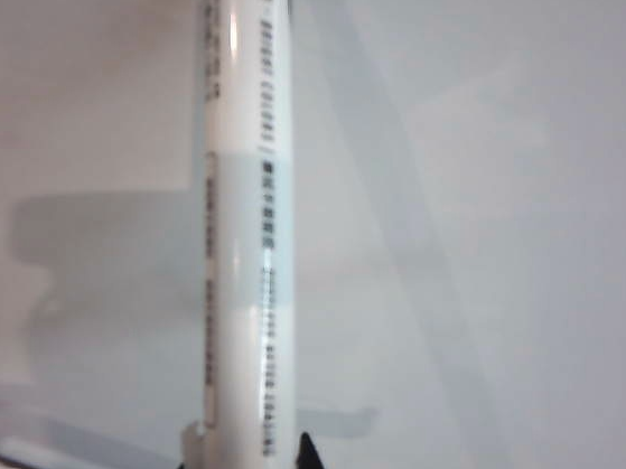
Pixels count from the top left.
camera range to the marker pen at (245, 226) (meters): 0.090
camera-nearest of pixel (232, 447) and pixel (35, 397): pixel (232, 447)
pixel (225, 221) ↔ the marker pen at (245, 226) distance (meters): 0.004
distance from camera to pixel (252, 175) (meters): 0.091
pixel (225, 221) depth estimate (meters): 0.089
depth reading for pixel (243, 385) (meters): 0.086
